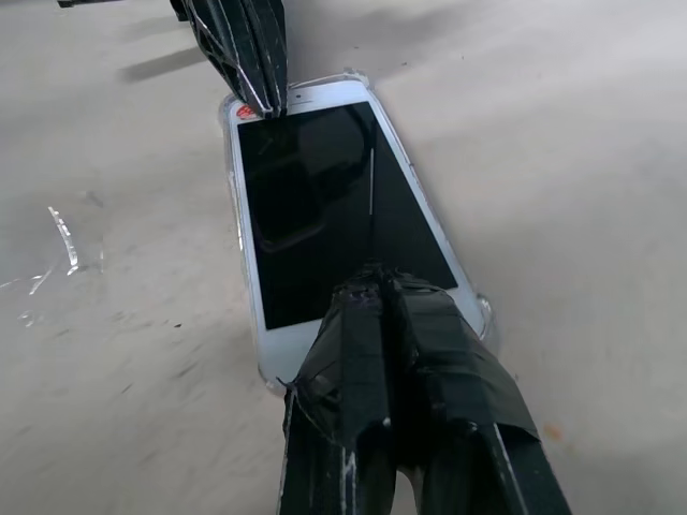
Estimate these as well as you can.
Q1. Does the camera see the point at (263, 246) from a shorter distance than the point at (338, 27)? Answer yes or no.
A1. Yes.

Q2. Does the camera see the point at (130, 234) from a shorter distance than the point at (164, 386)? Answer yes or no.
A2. No.

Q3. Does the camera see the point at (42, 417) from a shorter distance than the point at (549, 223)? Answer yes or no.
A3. Yes.

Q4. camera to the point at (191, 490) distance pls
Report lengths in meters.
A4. 0.101 m.

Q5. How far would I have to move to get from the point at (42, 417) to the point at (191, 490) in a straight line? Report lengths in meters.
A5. 0.047 m.

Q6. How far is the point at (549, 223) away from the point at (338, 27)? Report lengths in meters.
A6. 0.136 m.

